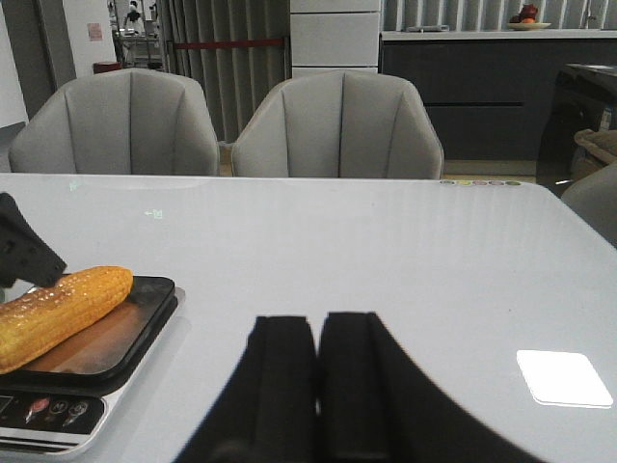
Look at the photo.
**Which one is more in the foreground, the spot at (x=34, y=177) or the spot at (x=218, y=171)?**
the spot at (x=34, y=177)

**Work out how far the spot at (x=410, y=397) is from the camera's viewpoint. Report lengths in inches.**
2.9 in

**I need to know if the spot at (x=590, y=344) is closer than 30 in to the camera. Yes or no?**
yes

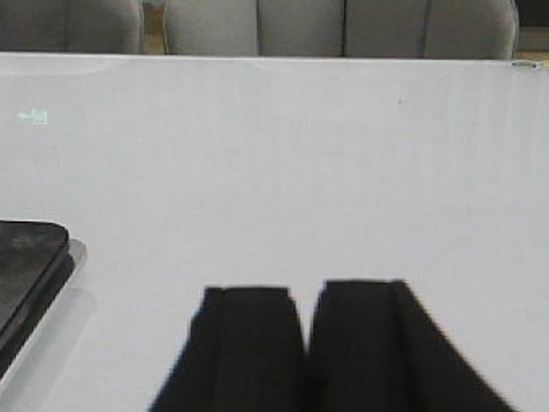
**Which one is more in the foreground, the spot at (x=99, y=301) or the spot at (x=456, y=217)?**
the spot at (x=99, y=301)

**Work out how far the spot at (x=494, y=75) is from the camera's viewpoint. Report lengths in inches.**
31.3 in

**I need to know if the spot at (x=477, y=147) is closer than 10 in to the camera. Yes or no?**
no

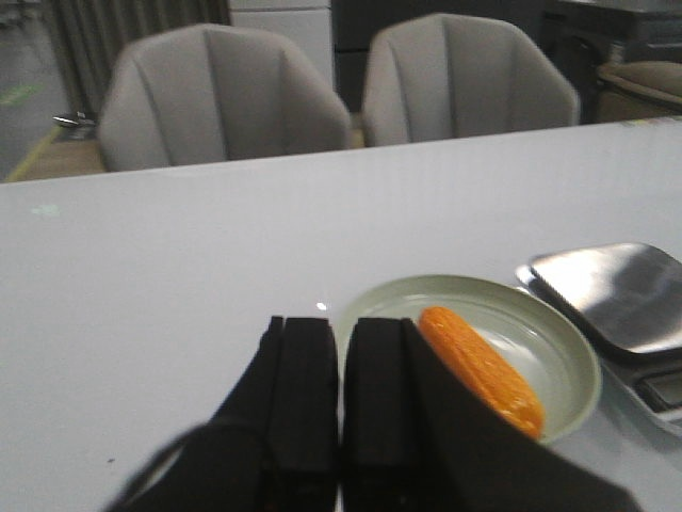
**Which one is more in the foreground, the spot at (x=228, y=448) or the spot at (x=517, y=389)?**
the spot at (x=228, y=448)

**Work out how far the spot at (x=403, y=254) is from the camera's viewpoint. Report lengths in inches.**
23.0 in

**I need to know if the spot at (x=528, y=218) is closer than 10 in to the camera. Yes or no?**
no

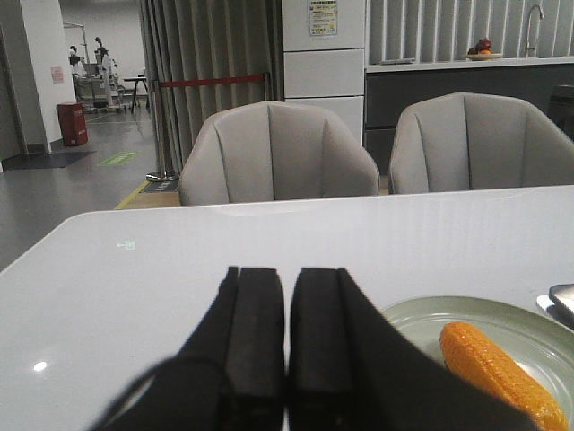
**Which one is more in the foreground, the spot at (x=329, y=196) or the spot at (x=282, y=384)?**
the spot at (x=282, y=384)

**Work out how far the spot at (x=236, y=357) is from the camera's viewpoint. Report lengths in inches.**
3.1 in

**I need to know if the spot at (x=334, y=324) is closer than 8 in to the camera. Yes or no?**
yes

